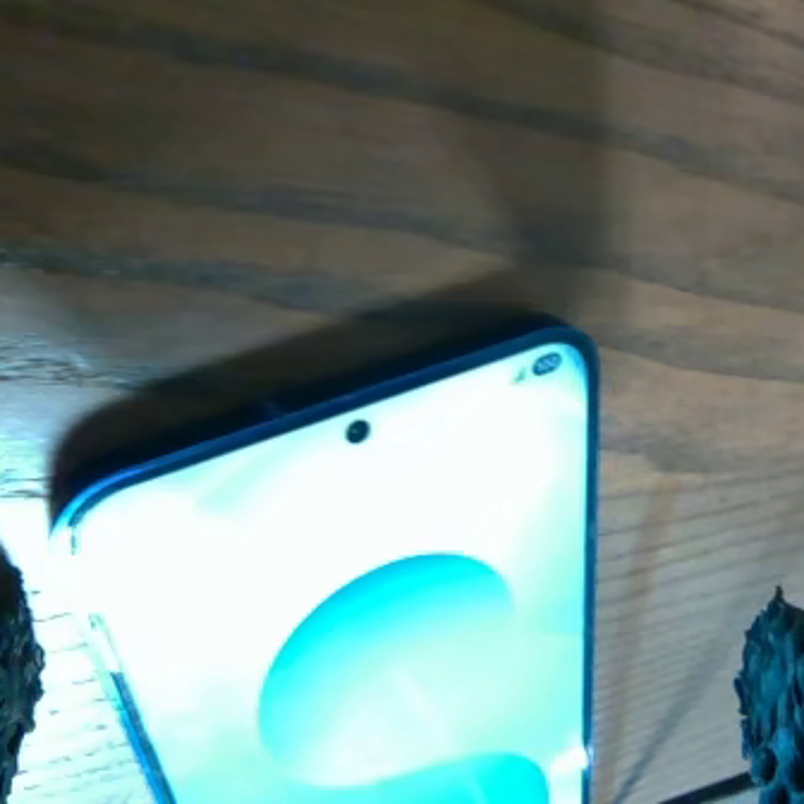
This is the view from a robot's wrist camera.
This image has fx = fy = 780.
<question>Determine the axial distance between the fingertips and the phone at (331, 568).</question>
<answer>1.1 cm along the approach axis.</answer>
